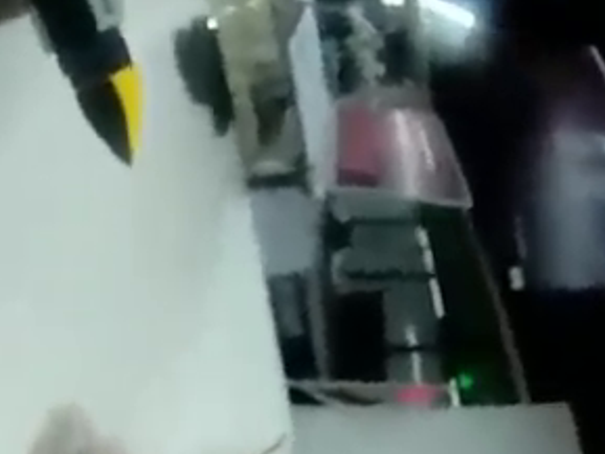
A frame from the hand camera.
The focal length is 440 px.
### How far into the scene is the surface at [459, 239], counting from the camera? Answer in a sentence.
The depth is 4.502 m.

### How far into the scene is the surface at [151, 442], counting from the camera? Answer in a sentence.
The depth is 0.358 m.

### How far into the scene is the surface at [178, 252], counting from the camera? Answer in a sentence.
The depth is 0.468 m.

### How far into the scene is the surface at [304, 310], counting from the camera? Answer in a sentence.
The depth is 2.545 m.

